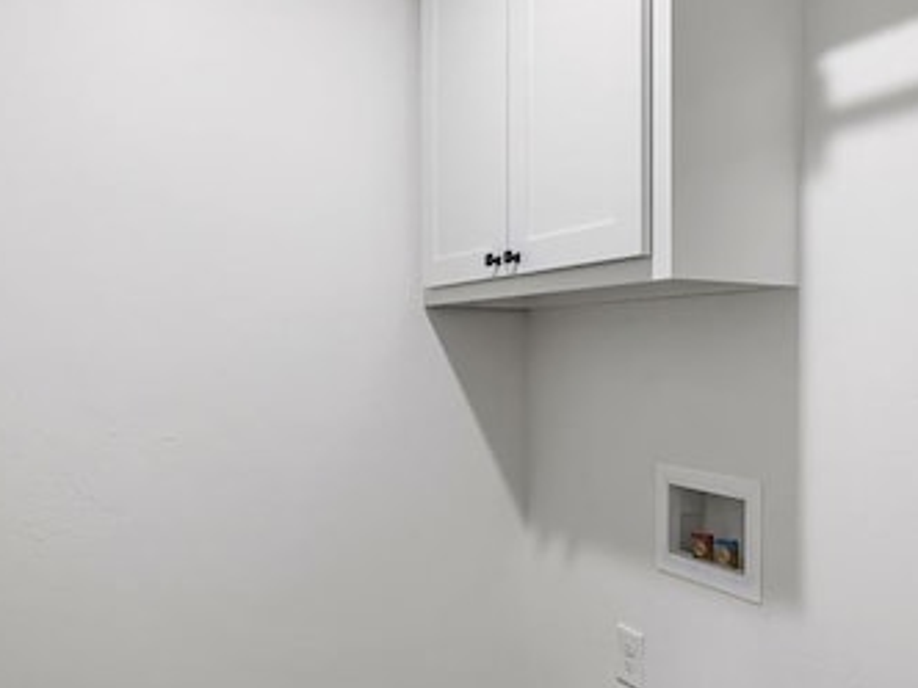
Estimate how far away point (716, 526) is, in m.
1.42
